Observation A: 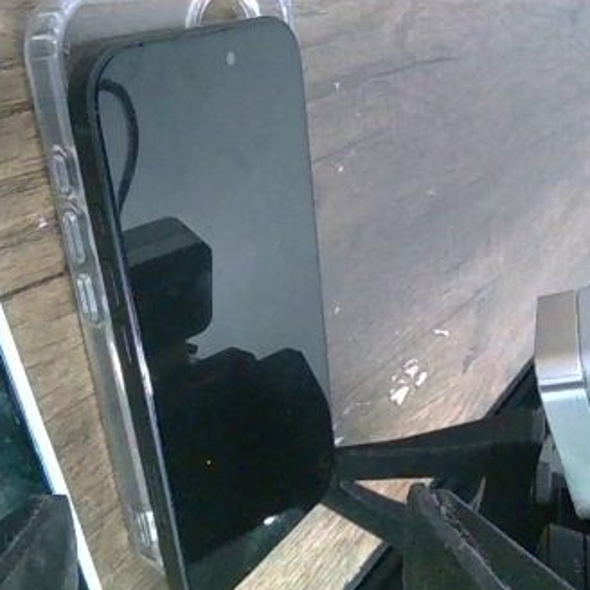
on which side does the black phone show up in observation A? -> left
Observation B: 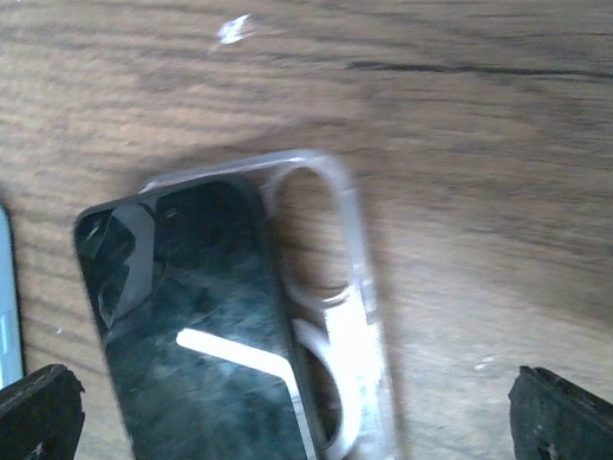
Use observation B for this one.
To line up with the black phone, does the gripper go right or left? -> left
